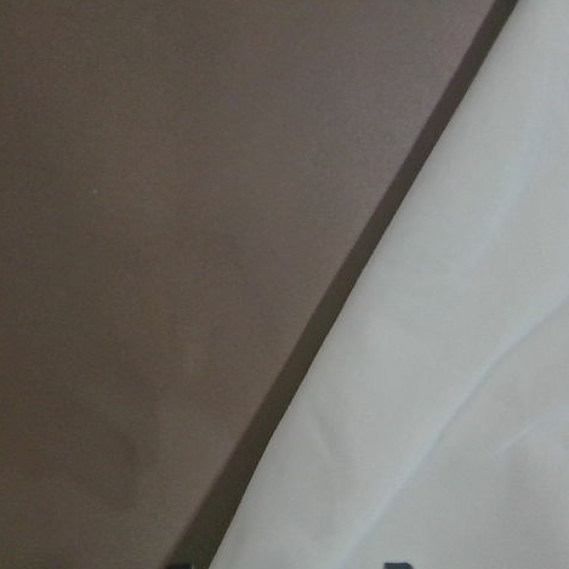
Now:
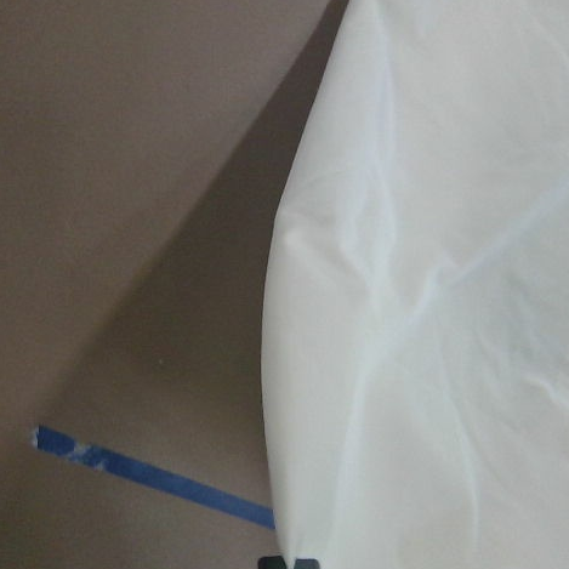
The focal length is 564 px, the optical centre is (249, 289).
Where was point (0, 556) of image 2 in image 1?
out of view
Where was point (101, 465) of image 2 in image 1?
out of view
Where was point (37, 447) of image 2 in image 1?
out of view
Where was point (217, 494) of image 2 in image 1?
out of view
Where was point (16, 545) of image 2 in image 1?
out of view
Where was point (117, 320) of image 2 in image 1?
out of view
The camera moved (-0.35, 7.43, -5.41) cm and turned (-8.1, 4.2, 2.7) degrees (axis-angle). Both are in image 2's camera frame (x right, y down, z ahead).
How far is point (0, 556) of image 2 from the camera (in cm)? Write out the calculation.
Match in image 1: out of view, so can't triangulate
Depth ≈ 24.1 cm
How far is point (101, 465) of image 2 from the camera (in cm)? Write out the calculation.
Match in image 1: out of view, so can't triangulate
Depth ≈ 25.1 cm
